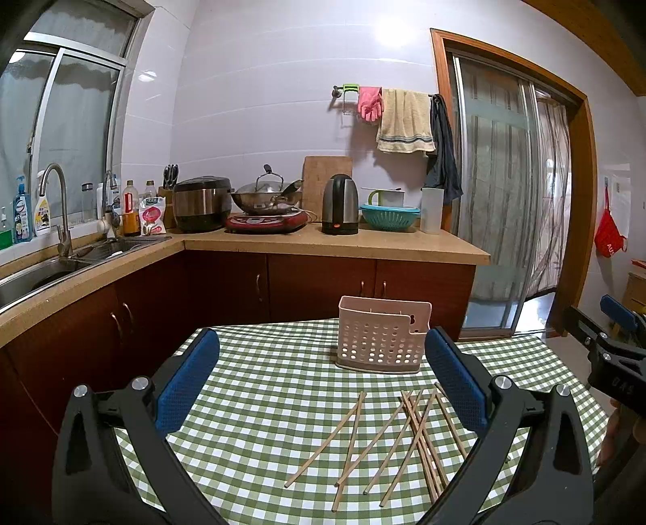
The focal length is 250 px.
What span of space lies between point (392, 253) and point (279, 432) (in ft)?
1.98

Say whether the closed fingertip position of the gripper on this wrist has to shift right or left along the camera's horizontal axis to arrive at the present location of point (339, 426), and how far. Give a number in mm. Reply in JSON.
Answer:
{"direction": "right", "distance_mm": 28}

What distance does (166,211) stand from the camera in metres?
1.04

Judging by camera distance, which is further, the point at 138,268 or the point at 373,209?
the point at 373,209

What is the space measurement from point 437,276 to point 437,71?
1.19m

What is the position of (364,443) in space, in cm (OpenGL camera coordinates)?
(6.5, -28.6, -30.8)

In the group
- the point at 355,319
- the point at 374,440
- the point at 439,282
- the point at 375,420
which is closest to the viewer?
the point at 374,440

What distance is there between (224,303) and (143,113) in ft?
4.14

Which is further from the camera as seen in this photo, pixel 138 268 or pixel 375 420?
pixel 138 268

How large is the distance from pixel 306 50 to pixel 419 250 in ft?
4.33

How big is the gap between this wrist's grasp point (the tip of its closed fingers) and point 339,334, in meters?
0.37

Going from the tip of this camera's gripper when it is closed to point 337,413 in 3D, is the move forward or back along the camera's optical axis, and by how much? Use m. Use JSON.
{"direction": "forward", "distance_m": 0.242}

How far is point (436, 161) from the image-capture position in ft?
3.60

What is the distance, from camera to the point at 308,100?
1.18 m

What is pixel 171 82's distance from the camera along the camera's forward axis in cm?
114.2

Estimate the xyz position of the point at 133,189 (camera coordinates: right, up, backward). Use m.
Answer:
(-0.914, 0.343, -0.909)

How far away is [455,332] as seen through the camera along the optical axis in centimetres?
83.0

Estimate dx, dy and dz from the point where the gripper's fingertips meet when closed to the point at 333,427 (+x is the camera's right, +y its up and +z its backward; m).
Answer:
(0.018, -0.240, -0.214)

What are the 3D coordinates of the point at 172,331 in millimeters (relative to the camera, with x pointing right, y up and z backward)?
(-567, -267, -792)

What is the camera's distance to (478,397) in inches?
2.52

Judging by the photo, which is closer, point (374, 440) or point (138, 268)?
point (374, 440)

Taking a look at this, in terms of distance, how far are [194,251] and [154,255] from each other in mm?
196

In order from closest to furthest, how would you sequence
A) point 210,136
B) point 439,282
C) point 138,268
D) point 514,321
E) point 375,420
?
point 375,420
point 138,268
point 439,282
point 210,136
point 514,321

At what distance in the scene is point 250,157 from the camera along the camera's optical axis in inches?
50.97

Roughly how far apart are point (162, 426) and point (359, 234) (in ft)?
3.15

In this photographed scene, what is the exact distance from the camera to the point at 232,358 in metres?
0.51

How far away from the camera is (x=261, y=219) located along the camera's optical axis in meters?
0.94
